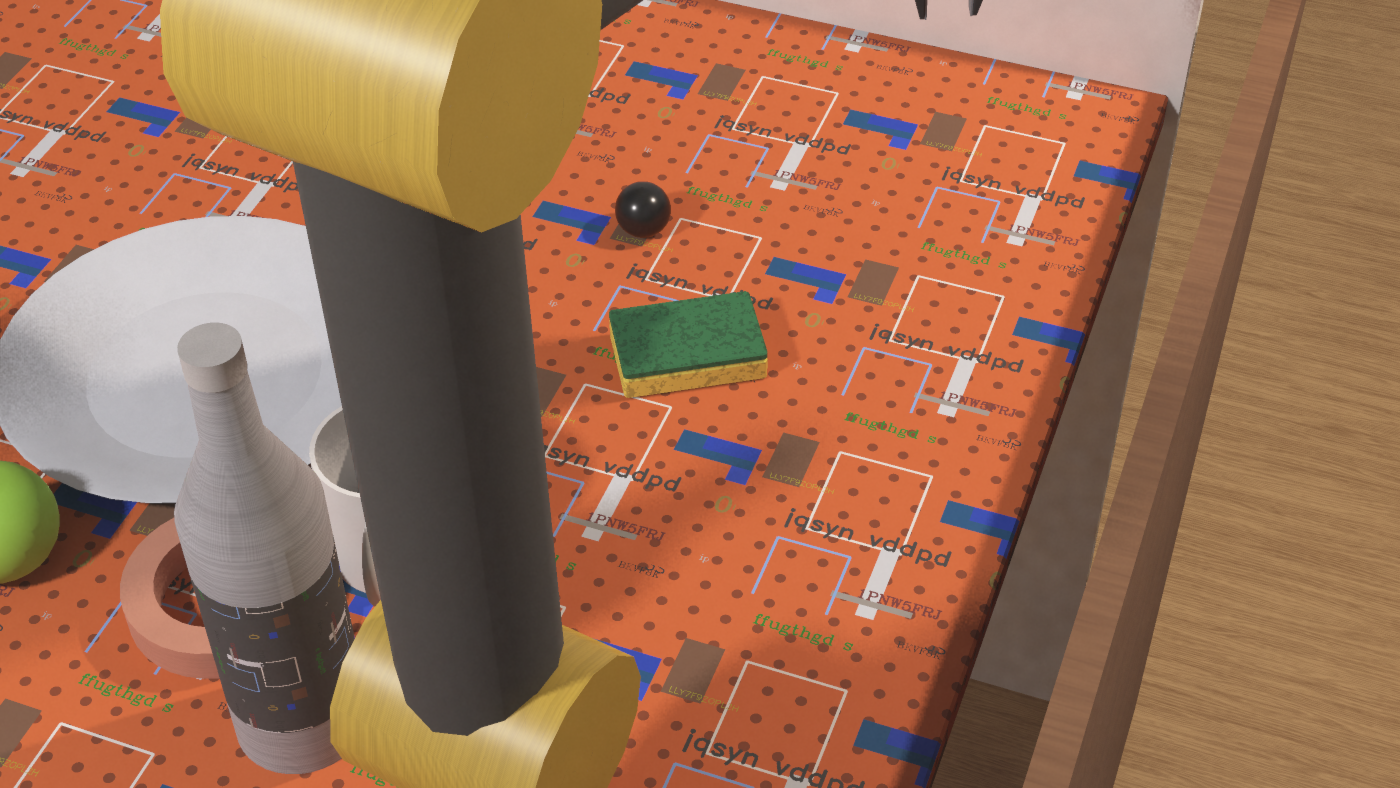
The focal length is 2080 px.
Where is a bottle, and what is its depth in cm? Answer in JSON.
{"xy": [260, 564], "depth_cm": 103.8}
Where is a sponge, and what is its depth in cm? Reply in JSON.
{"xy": [687, 344], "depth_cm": 137.0}
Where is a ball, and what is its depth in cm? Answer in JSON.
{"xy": [642, 209], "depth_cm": 145.2}
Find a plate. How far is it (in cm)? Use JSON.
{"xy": [122, 362], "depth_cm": 139.2}
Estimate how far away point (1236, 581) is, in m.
2.262
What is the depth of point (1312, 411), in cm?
243.8
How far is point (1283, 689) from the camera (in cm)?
216.2
